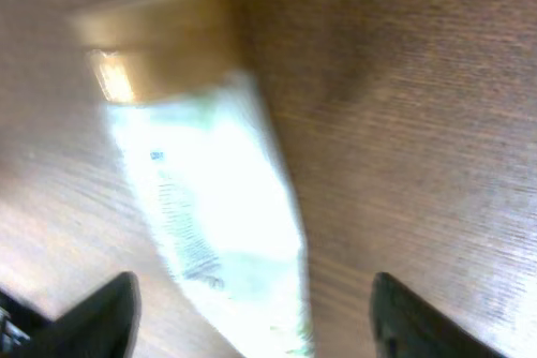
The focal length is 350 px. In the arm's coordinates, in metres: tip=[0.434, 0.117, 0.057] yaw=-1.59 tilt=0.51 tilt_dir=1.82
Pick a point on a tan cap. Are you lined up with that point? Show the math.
Tan cap: at (159, 35)
Spot straight below the gripper: (323, 178)
Gap right in the picture ~ -0.039 m
Gap up in the picture ~ 0.059 m
Picture right, in the arm's axes = (cos(yaw), sin(yaw)) = (cos(-1.59), sin(-1.59)) = (-0.019, -1.000)
Picture up, in the arm's axes = (-sin(yaw), cos(yaw)) = (1.000, -0.019)
Move = gap right * picture right + gap up * picture up = -0.039 * (-0.019, -1.000) + 0.059 * (1.000, -0.019) = (0.060, 0.038) m
Target = tip + move = (0.434, 0.117) + (0.060, 0.038) = (0.494, 0.155) m
Distance to move = sqrt(0.060**2 + 0.038**2) = 0.071 m
Lined up (within 0.02 m)? 0.071 >= 0.02, so no
